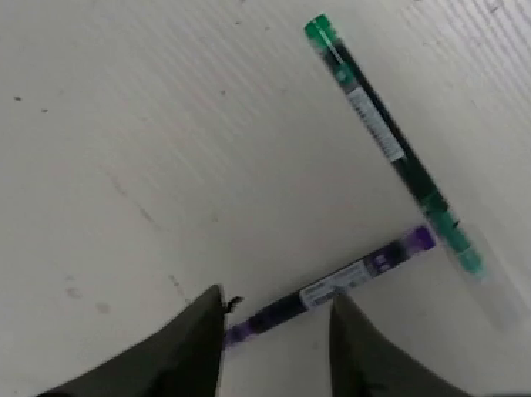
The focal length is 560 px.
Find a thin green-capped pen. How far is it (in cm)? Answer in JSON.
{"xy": [329, 46], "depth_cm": 20.2}
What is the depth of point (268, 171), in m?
0.225
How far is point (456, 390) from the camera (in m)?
0.082
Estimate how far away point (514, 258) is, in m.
0.219
